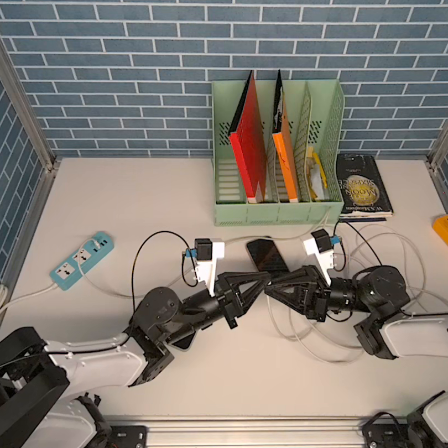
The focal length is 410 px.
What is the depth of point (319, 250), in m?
0.696
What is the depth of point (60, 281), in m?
0.943
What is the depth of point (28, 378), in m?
0.483
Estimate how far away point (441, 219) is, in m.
1.082
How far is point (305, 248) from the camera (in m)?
0.695
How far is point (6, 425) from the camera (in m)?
0.420
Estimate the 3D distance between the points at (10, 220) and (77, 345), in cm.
66.9
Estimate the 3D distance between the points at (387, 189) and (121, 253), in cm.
75.4
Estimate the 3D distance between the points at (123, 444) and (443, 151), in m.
1.152
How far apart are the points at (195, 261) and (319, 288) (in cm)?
21.8
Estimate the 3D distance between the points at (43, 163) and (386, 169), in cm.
104.5
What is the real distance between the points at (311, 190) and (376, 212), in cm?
17.8
